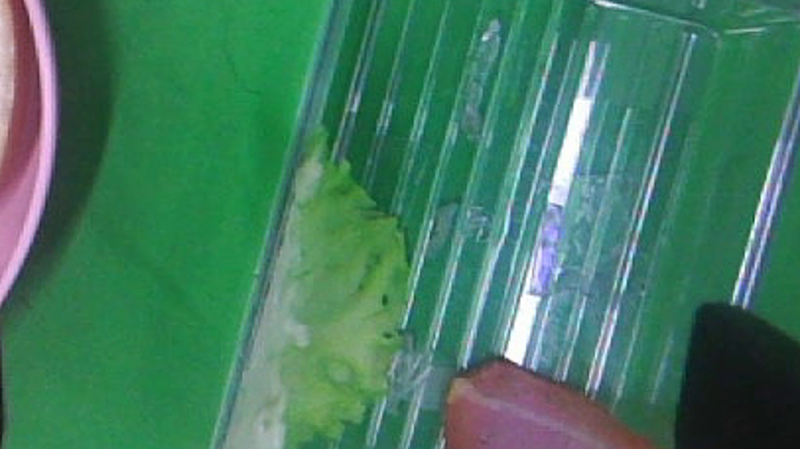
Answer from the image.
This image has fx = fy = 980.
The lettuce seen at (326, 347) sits 19.1 cm from the gripper's fingertips.
